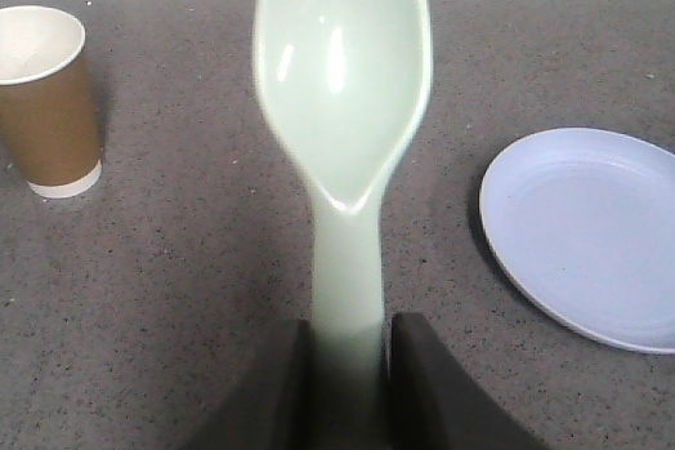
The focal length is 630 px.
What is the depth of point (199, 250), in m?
0.505
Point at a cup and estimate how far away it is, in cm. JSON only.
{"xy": [18, 56], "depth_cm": 49.3}
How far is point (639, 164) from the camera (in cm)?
58.3
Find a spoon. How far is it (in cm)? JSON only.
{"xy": [342, 45], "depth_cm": 13.0}
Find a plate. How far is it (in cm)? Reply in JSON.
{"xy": [613, 234], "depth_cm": 54.1}
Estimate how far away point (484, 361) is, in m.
0.460
